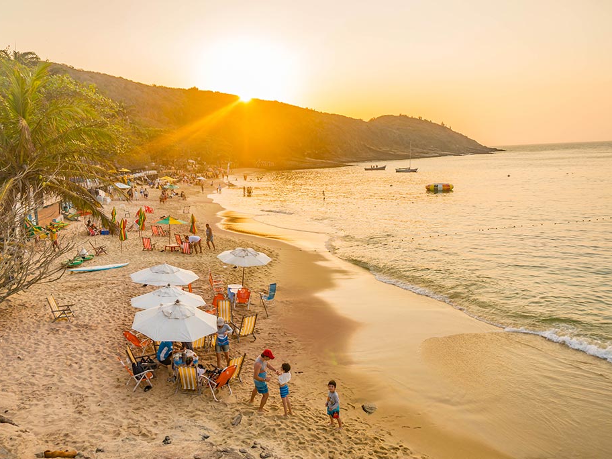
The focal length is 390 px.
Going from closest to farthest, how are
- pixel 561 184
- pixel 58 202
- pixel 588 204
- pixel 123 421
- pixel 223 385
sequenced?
pixel 123 421 < pixel 223 385 < pixel 58 202 < pixel 588 204 < pixel 561 184

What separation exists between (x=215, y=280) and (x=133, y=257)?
16.6 ft

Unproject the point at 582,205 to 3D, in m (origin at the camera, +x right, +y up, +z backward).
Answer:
(26.96, 2.32, -39.21)

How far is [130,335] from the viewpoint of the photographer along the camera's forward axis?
28.6ft

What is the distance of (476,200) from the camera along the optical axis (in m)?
46.1

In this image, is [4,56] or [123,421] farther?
[4,56]

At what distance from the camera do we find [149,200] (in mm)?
38788

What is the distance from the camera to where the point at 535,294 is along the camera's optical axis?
14.9 meters

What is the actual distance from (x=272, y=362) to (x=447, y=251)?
590 inches

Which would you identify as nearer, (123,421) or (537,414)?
(123,421)

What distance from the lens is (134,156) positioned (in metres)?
55.2

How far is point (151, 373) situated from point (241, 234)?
1757 centimetres

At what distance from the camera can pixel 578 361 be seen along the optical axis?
1021cm

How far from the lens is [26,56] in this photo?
1259 inches

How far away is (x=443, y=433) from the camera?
737 cm

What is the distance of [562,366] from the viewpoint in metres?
9.90

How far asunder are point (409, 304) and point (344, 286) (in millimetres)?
2776

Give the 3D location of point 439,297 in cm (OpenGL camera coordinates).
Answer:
(493, -253, -1468)

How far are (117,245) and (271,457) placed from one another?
51.0ft

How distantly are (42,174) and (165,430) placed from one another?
25.4 feet

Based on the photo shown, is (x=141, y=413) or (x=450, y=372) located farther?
(x=450, y=372)

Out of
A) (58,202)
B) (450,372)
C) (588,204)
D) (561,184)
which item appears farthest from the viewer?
(561,184)

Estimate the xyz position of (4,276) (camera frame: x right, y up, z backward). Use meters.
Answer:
(-4.03, -0.62, -5.07)
